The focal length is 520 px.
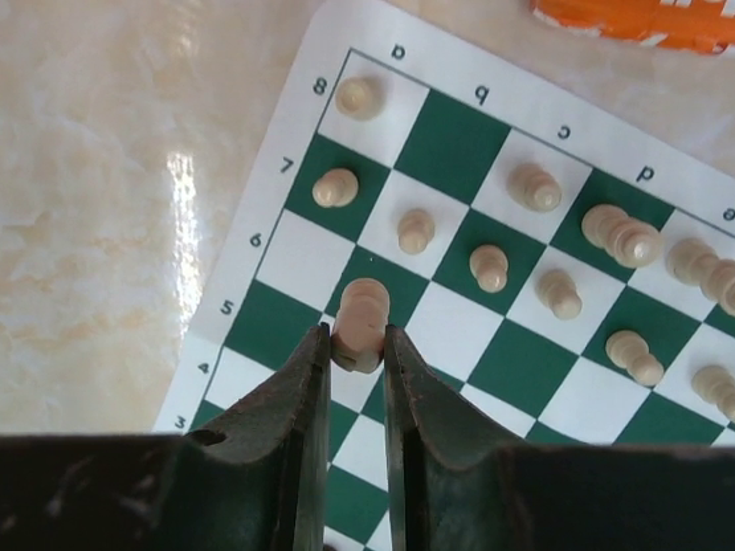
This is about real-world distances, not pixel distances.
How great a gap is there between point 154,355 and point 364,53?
180mm

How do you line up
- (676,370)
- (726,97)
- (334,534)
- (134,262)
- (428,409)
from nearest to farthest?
1. (428,409)
2. (726,97)
3. (676,370)
4. (134,262)
5. (334,534)

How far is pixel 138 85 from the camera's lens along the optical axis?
23.0cm

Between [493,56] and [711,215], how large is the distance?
0.361 feet

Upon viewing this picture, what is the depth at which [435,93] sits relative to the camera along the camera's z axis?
0.694 feet

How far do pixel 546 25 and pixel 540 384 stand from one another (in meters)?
0.153

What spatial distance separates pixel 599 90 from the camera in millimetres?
202

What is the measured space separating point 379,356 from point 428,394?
2.00 inches

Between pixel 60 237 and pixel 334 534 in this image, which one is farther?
pixel 334 534

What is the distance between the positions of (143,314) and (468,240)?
164 mm

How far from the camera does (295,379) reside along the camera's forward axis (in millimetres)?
101

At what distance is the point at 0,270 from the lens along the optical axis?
0.268 m

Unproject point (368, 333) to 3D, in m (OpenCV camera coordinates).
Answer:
(0.000, 0.016, 0.148)

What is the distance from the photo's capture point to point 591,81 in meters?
0.202

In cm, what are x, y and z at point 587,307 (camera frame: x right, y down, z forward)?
(9.6, 1.4, 22.5)

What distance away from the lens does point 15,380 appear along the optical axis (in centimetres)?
28.5

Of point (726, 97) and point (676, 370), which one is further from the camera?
point (676, 370)

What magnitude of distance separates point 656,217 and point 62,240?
10.80 inches

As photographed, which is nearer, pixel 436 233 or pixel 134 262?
pixel 436 233

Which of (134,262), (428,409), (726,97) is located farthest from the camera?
(134,262)

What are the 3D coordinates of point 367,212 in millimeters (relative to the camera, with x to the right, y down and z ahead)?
(0, -28, 229)

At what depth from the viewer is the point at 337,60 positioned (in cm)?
21.4

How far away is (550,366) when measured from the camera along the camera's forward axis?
0.769 feet
